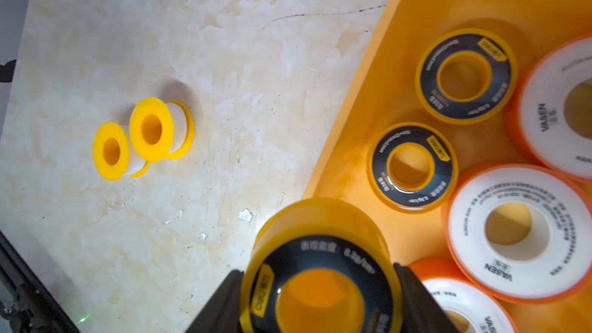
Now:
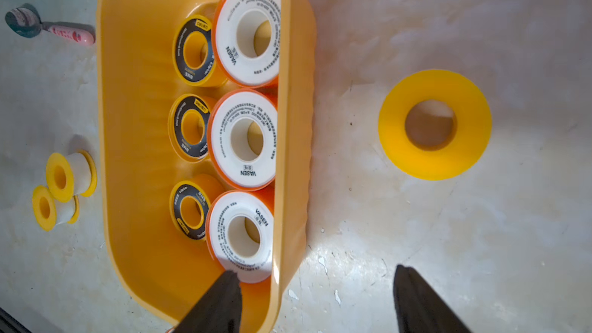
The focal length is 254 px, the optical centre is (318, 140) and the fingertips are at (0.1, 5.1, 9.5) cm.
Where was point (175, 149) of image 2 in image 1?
[367, 178]
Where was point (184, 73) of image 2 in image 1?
[430, 97]
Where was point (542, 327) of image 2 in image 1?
out of view
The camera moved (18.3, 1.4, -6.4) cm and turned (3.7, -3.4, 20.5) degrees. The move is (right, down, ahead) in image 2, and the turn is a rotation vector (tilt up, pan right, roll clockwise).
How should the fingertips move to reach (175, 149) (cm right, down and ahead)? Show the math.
In image 1: (367, 178)
Lens distortion: small
With the camera's turn undone = (367, 178) rotated by (-3.7, 3.4, -20.5) degrees = (397, 172)
Disparity in x = 397 - 175 = 222 px
Pixels from centre = 397 - 318 = 79 px
Depth = (focal length · move right - pixels from centre · move ahead) / disparity = (254 · 18.3 - 79 · (-6.4)) / 222 = (4648.2 - (-505.6)) / 222 = 5153.8 / 222 = 23.2 cm
Right of the camera = (x - centre x) · depth / focal length = (175 - 318) · 23.2 / 254 = -13.1 cm
Down from the camera = (y - centre y) · depth / focal length = (149 - 140) · 23.2 / 254 = 0.8 cm
From the fingertips = (right, down, depth) - fingertips = (-13.1, 0.8, 23.2) - (0.1, 5.1, 9.5) = (-13.2, -4.3, 13.7) cm
Between the fingers? no
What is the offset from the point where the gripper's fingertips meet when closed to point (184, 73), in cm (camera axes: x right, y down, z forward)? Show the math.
In image 1: (430, 97)
Lens distortion: small
With the camera's turn undone = (430, 97) rotated by (-3.7, 3.4, -20.5) degrees = (427, 73)
Disparity in x = 427 - 184 = 243 px
Pixels from centre = 427 - 318 = 109 px
Depth = (focal length · move right - pixels from centre · move ahead) / disparity = (254 · 18.3 - 109 · (-6.4)) / 243 = (4648.2 - (-697.6)) / 243 = 5345.8 / 243 = 22.0 cm
Right of the camera ≈ -11.6 cm
Down from the camera ≈ -5.4 cm
From the fingertips = (right, down, depth) - fingertips = (-11.6, -5.4, 22.0) - (0.1, 5.1, 9.5) = (-11.7, -10.5, 12.5) cm
Between the fingers? no
